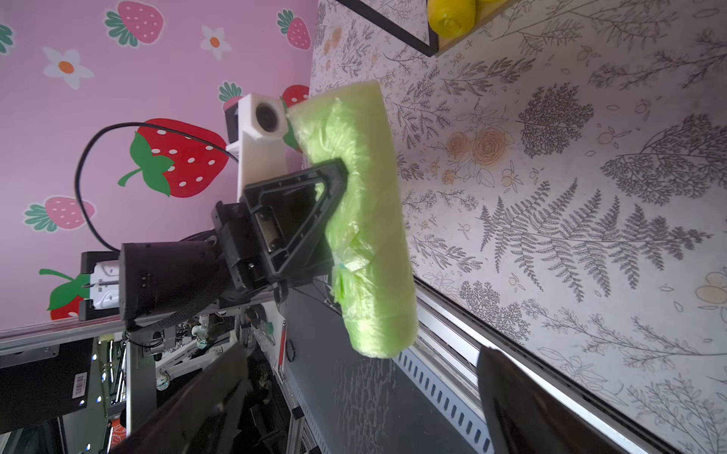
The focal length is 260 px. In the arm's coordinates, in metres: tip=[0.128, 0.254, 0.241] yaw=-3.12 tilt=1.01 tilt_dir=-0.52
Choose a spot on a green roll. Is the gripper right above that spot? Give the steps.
Green roll: pixel (339, 122)
Where the gripper would land: (566, 280)
Error right in the picture ≈ -0.045 m
Error up in the picture ≈ 0.102 m
Picture right, in the arm's axes = (cos(yaw), sin(yaw)) = (cos(-3.12), sin(-3.12)) = (-1.000, -0.022)
Picture up, in the arm's axes = (-sin(yaw), cos(yaw)) = (0.022, -1.000)
Move = error right × picture right + error up × picture up = -0.045 × (-1.000, -0.022) + 0.102 × (0.022, -1.000) = (0.047, -0.101) m
Target = tip + move = (0.128, 0.254) + (0.047, -0.101) = (0.175, 0.153) m
Distance to move = √(0.047² + (-0.101)²) = 0.111 m
Lined up (within 0.02 m)? 0.111 ≥ 0.02, so no
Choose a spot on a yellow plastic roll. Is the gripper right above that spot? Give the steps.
Yellow plastic roll: pixel (453, 14)
Where the gripper would land: (566, 280)
Error right in the picture ≈ -0.087 m
Error up in the picture ≈ 0.258 m
Picture right, in the arm's axes = (cos(yaw), sin(yaw)) = (cos(-3.12), sin(-3.12)) = (-1.000, -0.022)
Picture up, in the arm's axes = (-sin(yaw), cos(yaw)) = (0.022, -1.000)
Move = error right × picture right + error up × picture up = -0.087 × (-1.000, -0.022) + 0.258 × (0.022, -1.000) = (0.093, -0.256) m
Target = tip + move = (0.128, 0.254) + (0.093, -0.256) = (0.221, -0.002) m
Distance to move = √(0.093² + (-0.256)²) = 0.272 m
Lined up (within 0.02 m)? 0.272 ≥ 0.02, so no
